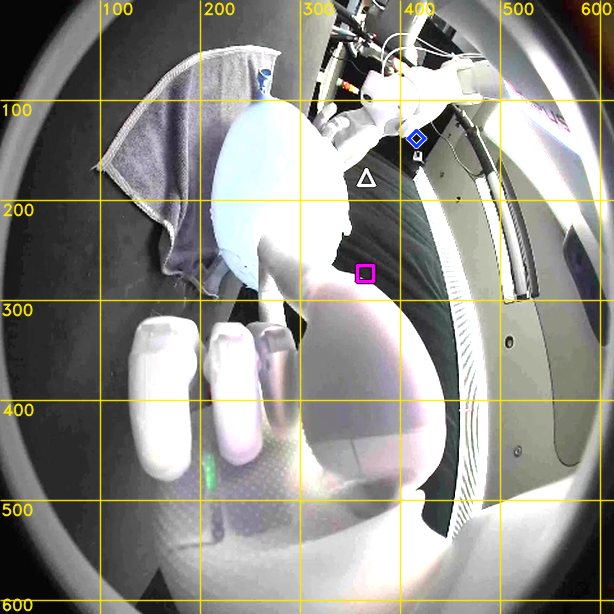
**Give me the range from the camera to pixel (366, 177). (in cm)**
143 cm

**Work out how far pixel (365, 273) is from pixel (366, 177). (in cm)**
97 cm

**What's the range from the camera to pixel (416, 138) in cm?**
157 cm

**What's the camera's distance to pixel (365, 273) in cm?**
102 cm

